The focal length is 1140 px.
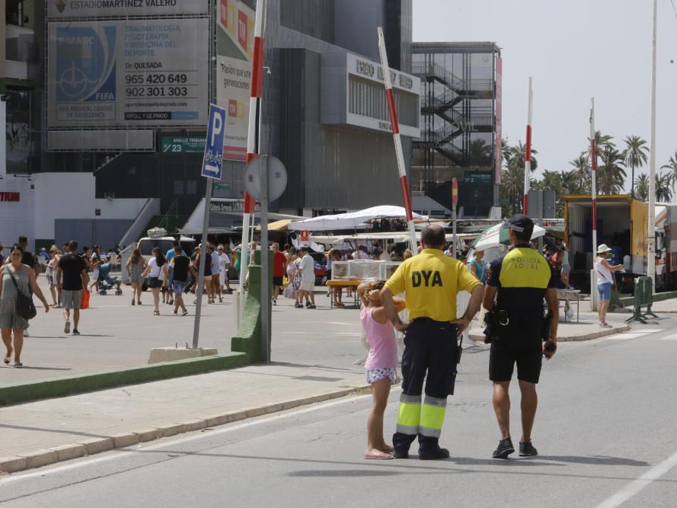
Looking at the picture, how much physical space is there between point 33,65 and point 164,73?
852 cm

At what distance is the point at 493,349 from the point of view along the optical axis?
336 inches

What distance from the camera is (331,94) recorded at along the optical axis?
77.1 m

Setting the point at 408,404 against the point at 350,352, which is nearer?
the point at 408,404

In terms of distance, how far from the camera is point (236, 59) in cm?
6703

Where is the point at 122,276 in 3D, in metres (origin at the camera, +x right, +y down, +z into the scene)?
(-8.30, 0.88, 43.90)

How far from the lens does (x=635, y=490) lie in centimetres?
732

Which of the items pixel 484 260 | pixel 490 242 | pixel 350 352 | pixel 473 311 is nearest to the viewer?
pixel 473 311

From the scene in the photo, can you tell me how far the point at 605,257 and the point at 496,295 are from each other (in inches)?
621

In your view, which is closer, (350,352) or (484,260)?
(350,352)

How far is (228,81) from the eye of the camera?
66098mm

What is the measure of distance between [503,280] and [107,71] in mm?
61759

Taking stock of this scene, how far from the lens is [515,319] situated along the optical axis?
8.47 metres

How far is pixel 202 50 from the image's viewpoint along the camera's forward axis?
66.7 meters

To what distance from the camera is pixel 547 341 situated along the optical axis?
861 centimetres

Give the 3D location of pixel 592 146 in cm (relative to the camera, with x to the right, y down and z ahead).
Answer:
(629, -265, 2810)

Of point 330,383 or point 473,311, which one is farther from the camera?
point 330,383

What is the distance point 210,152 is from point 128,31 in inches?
2188

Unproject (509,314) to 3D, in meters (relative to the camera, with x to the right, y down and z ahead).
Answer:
(1.28, 0.45, 8.47)

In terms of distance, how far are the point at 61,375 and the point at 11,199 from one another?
57901 mm

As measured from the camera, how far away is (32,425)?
10228mm

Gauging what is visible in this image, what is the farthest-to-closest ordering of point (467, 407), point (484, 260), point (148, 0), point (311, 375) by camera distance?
point (148, 0) → point (484, 260) → point (311, 375) → point (467, 407)

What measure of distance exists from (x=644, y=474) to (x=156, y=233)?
42402 mm
